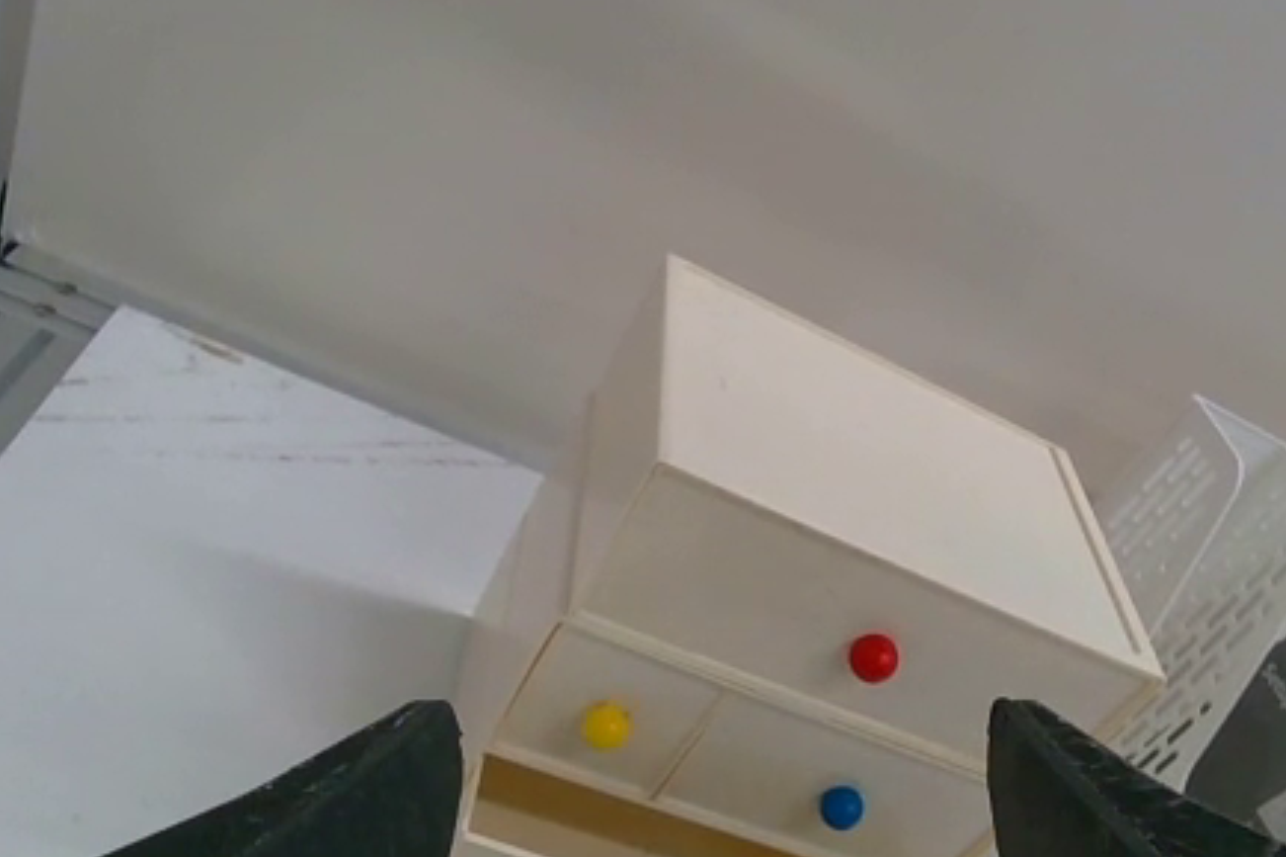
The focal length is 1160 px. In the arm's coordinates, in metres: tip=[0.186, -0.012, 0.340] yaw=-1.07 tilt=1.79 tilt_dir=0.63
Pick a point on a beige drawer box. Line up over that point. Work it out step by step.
Beige drawer box: pixel (763, 766)
Going straight down, the gripper lands: below the image
Offset right in the image ≈ 0.125 m
Offset up in the image ≈ 0.238 m
Image right, in the arm's axes = (cos(yaw), sin(yaw)) = (cos(-1.07), sin(-1.07)) = (0.480, -0.877)
Image up, in the arm's axes = (-sin(yaw), cos(yaw)) = (0.877, 0.480)
Move = offset right * image right + offset up * image up = 0.125 * (0.480, -0.877) + 0.238 * (0.877, 0.480) = (0.269, 0.005) m
Target = tip + move = (0.186, -0.012) + (0.269, 0.005) = (0.455, -0.007) m
Distance to move = sqrt(0.269^2 + 0.005^2) = 0.269 m
Lined up to begin with (within 0.02 m)? 0.269 >= 0.02, so no
